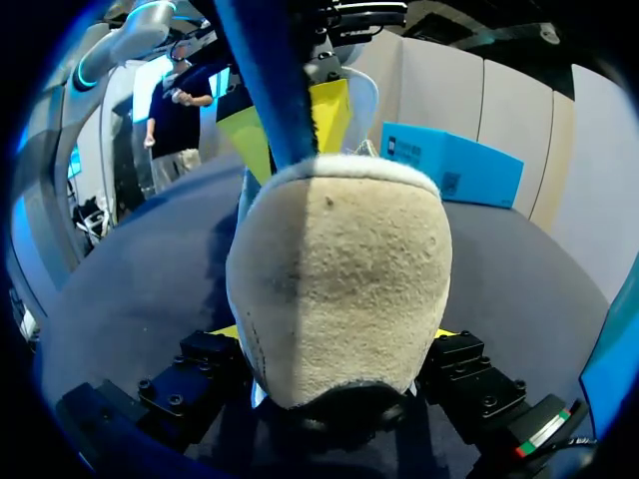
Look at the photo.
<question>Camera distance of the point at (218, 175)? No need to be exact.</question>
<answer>approx. 0.48 meters</answer>
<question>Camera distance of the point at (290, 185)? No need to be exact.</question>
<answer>approx. 0.05 meters</answer>
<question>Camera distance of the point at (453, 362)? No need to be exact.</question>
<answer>approx. 0.06 meters</answer>
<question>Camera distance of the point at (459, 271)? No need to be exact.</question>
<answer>approx. 0.20 meters</answer>
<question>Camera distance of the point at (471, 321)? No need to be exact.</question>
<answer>approx. 0.14 meters</answer>
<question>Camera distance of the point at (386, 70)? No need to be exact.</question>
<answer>approx. 1.31 meters</answer>
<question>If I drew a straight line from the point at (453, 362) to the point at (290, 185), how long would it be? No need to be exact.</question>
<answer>approx. 0.09 meters</answer>
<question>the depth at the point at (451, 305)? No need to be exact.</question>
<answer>approx. 0.16 meters</answer>
